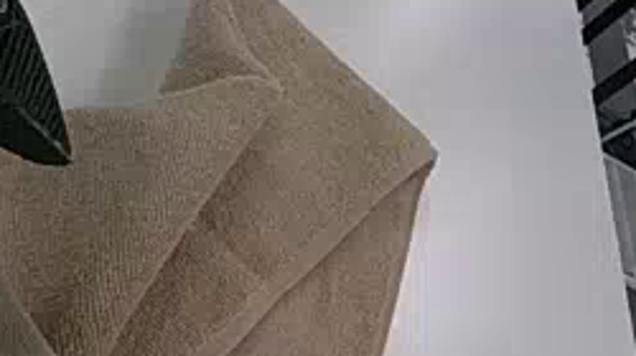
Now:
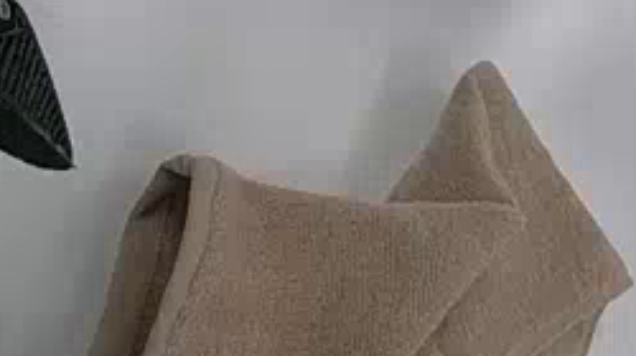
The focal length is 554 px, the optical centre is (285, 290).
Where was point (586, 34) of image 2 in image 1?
out of view
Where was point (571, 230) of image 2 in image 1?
[359, 110]
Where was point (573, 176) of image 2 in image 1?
[367, 69]
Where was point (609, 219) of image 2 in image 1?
[415, 105]
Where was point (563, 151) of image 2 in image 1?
[352, 47]
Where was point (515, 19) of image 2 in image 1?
out of view
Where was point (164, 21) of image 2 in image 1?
out of view
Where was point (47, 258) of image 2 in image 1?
out of view
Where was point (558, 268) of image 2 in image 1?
[352, 148]
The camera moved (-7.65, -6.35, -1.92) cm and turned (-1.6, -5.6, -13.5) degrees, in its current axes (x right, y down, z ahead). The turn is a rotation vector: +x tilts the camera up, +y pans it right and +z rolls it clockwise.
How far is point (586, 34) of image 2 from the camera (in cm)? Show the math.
Same point in image 1: out of view, so can't triangulate
Estimated depth ≈ 45.1 cm
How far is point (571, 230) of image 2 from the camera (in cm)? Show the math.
Same point in image 1: (359, 110)
Lens distortion: small
Corrected for the turn = (359, 110) rotated by (1.6, 5.6, 13.5) degrees = (459, 118)
Parallax in x = 459 − 571 = -112 px
Pixels from centre = 459 − 285 = 174 px
Depth = (focal length × move right − pixels from centre × move ahead) / parallax = (554 × (-7.65) − 174 × (-1.92)) / (-112) = (-4238.1 − (-334.08)) / (-112) = -3904.02 / (-112) = 34.9 cm
